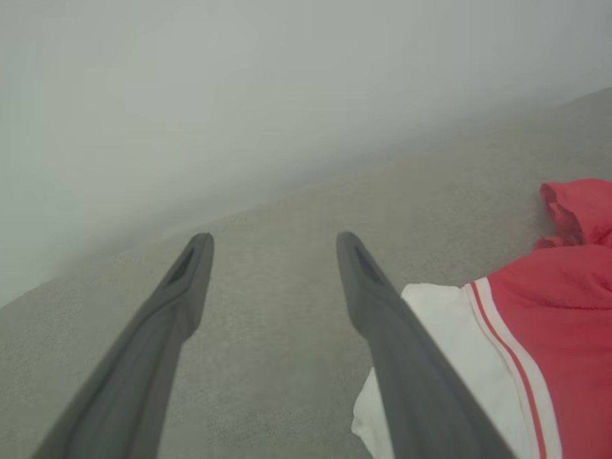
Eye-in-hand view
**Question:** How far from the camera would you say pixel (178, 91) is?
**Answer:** 0.420 m from the camera.

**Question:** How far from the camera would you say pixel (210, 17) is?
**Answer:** 0.371 m from the camera.

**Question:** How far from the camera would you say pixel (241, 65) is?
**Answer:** 0.423 m from the camera.

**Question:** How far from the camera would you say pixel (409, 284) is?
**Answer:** 0.289 m from the camera.

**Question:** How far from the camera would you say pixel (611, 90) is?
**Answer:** 0.470 m from the camera.

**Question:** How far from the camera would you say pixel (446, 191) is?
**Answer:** 0.366 m from the camera.

